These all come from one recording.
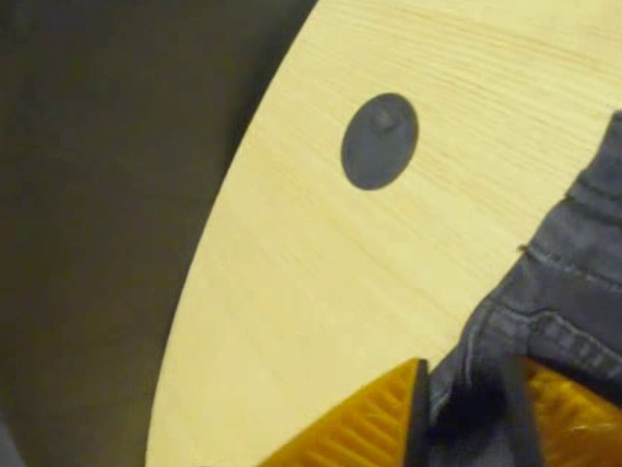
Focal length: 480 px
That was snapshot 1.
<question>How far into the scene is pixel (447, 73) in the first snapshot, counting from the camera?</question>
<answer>roughly 8.4 inches</answer>
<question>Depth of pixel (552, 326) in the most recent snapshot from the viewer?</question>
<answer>roughly 5.6 inches</answer>
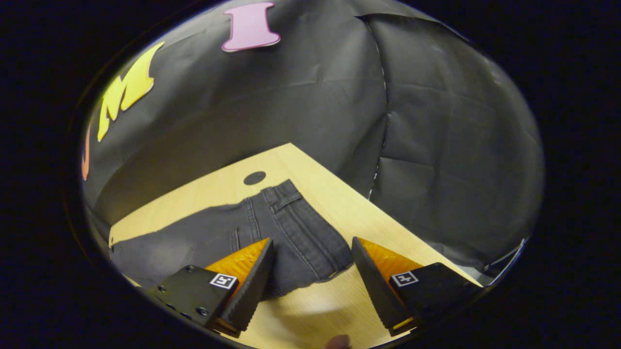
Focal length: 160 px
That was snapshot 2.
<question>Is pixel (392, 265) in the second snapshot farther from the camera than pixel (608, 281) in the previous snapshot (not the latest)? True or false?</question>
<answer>false</answer>
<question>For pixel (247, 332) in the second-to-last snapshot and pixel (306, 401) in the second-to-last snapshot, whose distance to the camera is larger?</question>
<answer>pixel (247, 332) in the second-to-last snapshot</answer>
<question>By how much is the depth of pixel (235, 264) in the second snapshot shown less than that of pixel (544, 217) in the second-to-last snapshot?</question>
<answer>2.5 inches</answer>
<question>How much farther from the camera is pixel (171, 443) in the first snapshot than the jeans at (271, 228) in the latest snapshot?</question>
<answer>10.2 inches</answer>
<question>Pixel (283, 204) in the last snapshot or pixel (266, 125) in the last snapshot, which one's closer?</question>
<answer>pixel (283, 204) in the last snapshot</answer>
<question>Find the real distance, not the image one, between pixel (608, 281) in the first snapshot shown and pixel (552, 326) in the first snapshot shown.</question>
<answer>roughly 1.1 inches</answer>
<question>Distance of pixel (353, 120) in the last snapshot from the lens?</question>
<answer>roughly 19.6 inches</answer>
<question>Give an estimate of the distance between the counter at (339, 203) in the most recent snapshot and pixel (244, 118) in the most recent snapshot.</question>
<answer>roughly 14.1 inches</answer>
